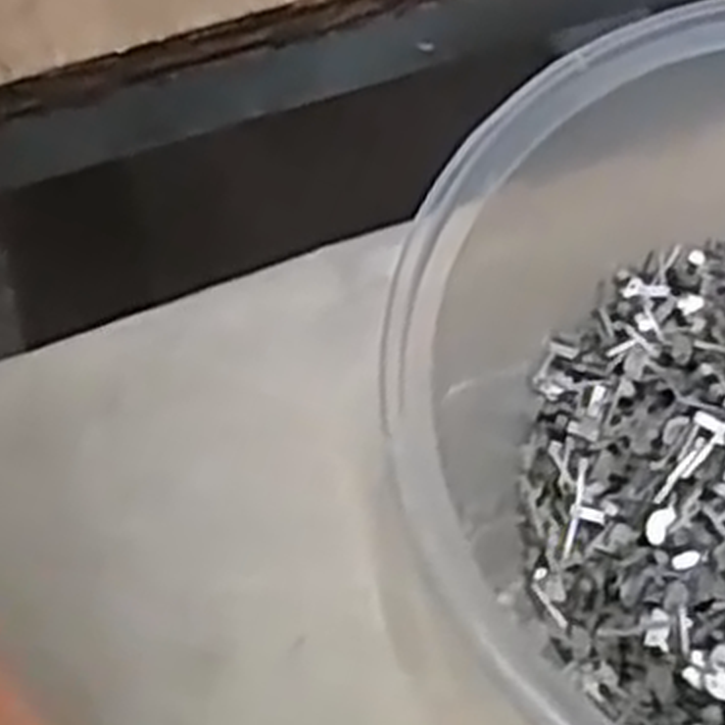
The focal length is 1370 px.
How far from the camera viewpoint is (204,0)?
11.52 inches

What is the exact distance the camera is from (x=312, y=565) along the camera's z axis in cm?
26.4

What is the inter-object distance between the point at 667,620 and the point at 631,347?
4.9cm

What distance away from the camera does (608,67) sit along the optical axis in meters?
0.224

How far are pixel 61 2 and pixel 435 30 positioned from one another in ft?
0.314

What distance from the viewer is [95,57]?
29.3 cm

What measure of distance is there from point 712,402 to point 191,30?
136 millimetres

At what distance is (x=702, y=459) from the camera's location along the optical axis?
0.238 meters

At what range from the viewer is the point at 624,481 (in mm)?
249

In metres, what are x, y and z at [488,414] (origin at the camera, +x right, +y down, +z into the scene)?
(0.024, 0.010, 0.261)

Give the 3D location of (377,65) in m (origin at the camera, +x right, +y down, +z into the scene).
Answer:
(0.004, -0.077, 0.353)

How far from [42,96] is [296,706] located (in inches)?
5.46

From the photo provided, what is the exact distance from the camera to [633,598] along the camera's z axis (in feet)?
0.800

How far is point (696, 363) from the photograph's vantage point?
0.802ft

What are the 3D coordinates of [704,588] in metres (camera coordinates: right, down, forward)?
(0.059, 0.039, 0.235)

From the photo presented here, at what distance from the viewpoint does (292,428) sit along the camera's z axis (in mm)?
277

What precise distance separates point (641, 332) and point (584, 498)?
0.032 meters
